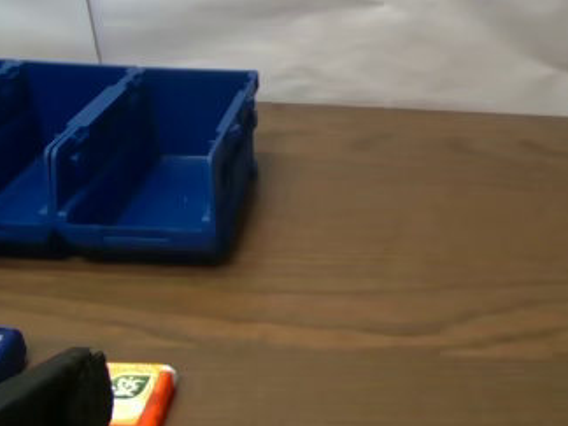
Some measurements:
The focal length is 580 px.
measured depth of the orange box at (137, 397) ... 28.9 centimetres
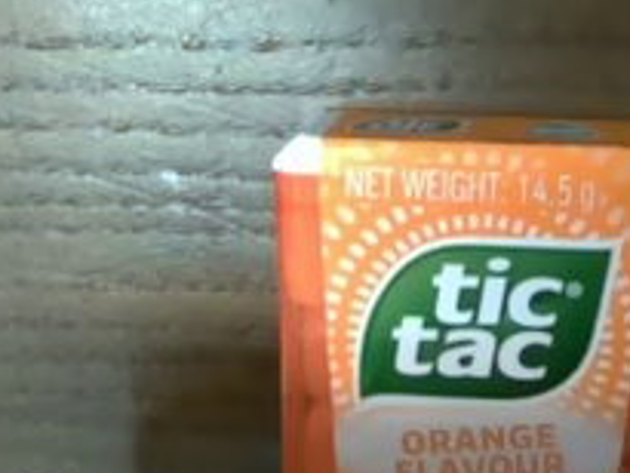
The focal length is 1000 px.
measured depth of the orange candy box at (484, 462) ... 8.6 centimetres
